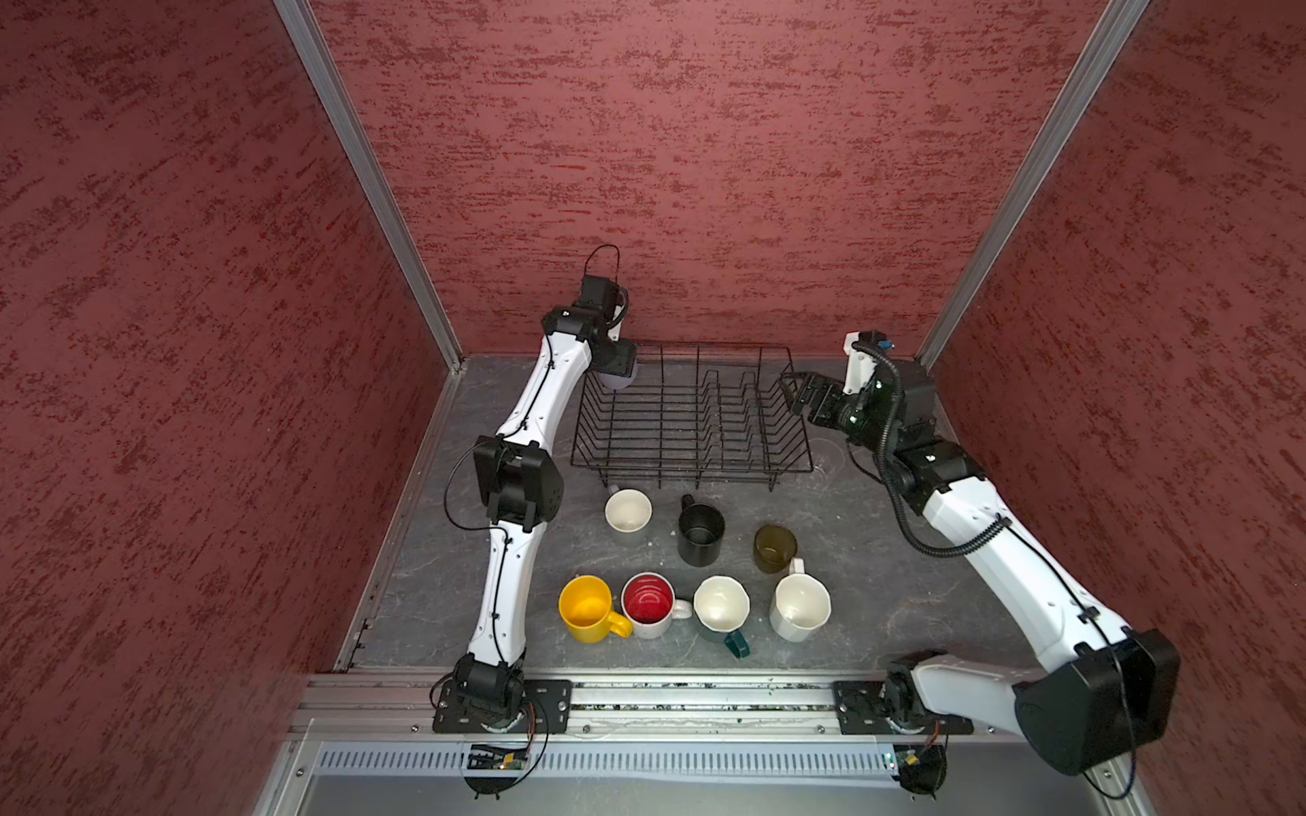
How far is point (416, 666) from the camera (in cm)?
79.6
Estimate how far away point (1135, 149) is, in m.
0.723
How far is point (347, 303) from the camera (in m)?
0.864
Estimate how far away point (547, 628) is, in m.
0.830
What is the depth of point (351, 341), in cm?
87.0
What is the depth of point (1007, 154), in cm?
89.5
